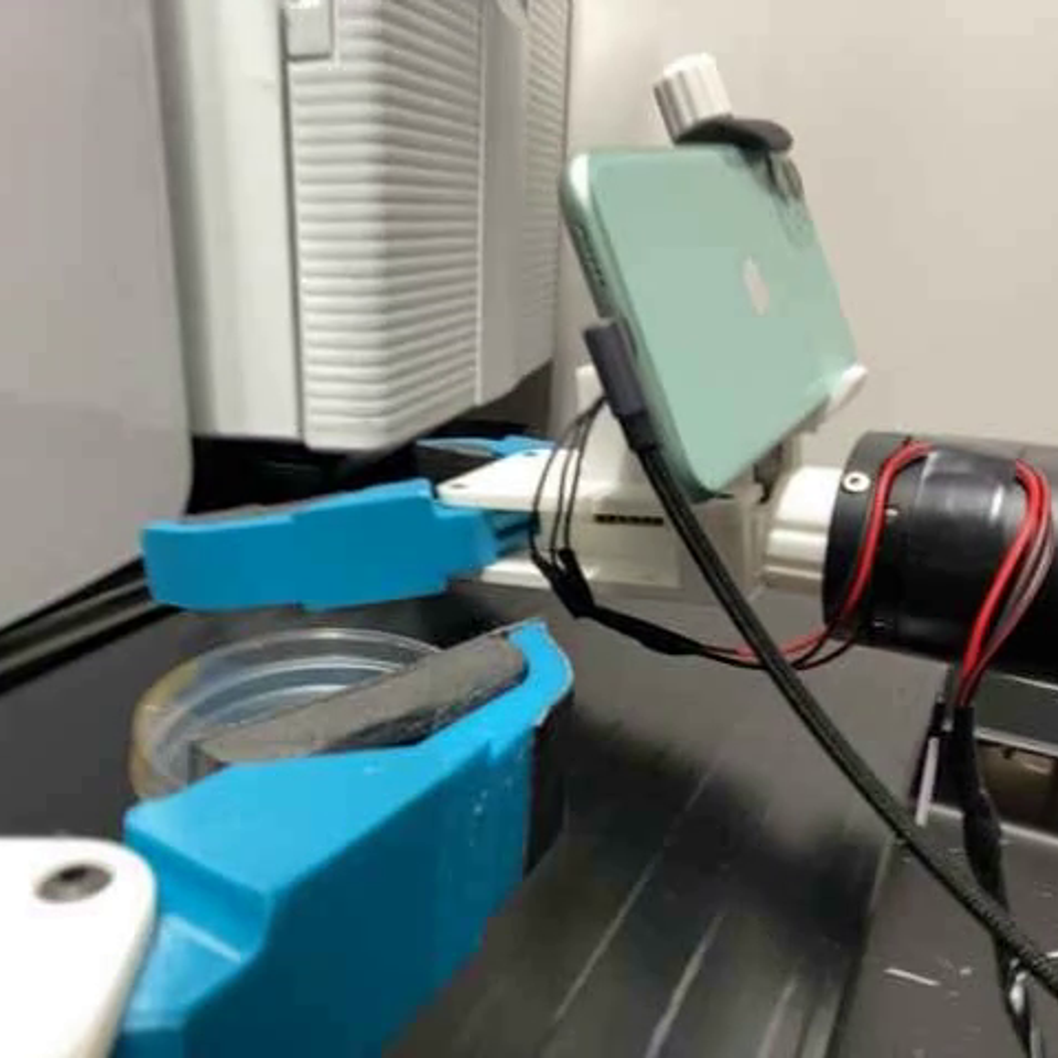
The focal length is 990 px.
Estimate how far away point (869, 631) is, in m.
0.248
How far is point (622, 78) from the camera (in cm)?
67.5
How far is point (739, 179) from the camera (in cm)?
25.3
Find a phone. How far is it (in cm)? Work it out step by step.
Location: (715, 307)
Edge pixels: (653, 150), (784, 437)
Size in the image = √((784 - 653)² + (437 - 150)²) = 315 px
Physical size ≈ 7.4 cm
Distance from the camera = focal length × physical size / size in the image = 990 × 7.4 / 315 = 23.3 cm
